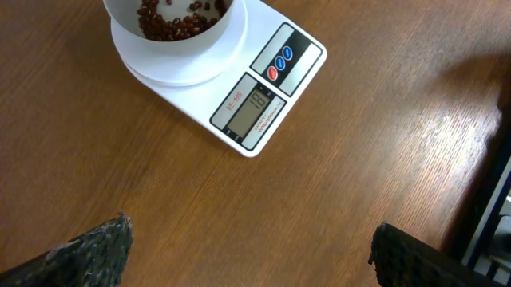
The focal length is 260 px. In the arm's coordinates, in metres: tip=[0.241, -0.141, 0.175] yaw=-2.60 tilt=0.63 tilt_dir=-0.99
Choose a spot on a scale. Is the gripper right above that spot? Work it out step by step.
Scale: at (235, 88)
Going straight down, the gripper lands at: (258, 205)
Offset right in the image ≈ -0.027 m
Offset up in the image ≈ 0.122 m
Image right, in the arm's axes = (cos(yaw), sin(yaw)) = (cos(-2.60), sin(-2.60)) = (-0.857, -0.516)
Image up, in the arm's axes = (-sin(yaw), cos(yaw)) = (0.516, -0.857)
Move = offset right · image right + offset up · image up = -0.027 · (-0.857, -0.516) + 0.122 · (0.516, -0.857) = (0.086, -0.091) m
Target = tip + move = (0.241, -0.141) + (0.086, -0.091) = (0.327, -0.232) m
Length of the move = √(0.086² + (-0.091)²) = 0.125 m
Lined up (within 0.02 m)? 0.125 ≥ 0.02, so no
